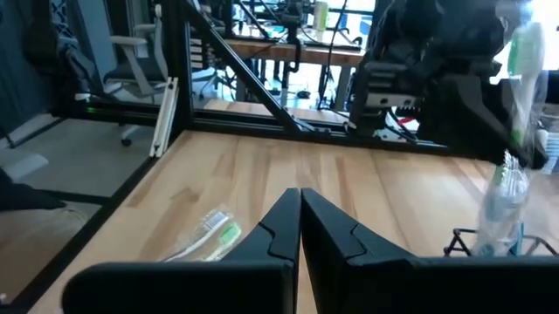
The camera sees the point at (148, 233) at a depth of thirty-three centimetres.
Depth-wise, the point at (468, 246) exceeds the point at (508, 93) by seventeen centimetres.
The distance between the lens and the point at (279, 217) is eight centimetres.
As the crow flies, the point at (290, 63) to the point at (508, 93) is one hundred thirty-seven centimetres.
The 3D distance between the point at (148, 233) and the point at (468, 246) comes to thirty-nine centimetres.
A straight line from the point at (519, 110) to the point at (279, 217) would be nineteen centimetres long.
